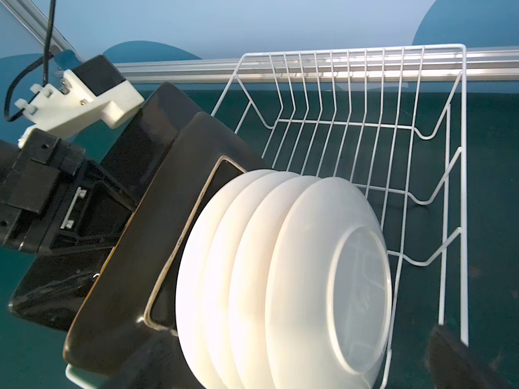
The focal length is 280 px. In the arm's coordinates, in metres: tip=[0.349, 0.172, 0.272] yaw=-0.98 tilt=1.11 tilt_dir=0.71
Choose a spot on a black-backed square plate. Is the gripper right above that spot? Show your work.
Black-backed square plate: at (44, 294)
Where the gripper would land: (342, 380)
Offset right in the image ~ -0.197 m
Offset up in the image ~ 0.043 m
Image right, in the arm's axes = (cos(yaw), sin(yaw)) = (cos(-0.98), sin(-0.98)) = (0.557, -0.830)
Image up, in the arm's axes = (-sin(yaw), cos(yaw)) = (0.830, 0.557)
Move = offset right * image right + offset up * image up = -0.197 * (0.557, -0.830) + 0.043 * (0.830, 0.557) = (-0.074, 0.187) m
Target = tip + move = (0.349, 0.172) + (-0.074, 0.187) = (0.275, 0.359) m
Length of the move = sqrt((-0.074)**2 + 0.187**2) = 0.201 m
Lined up (within 0.02 m)? 0.201 >= 0.02, so no
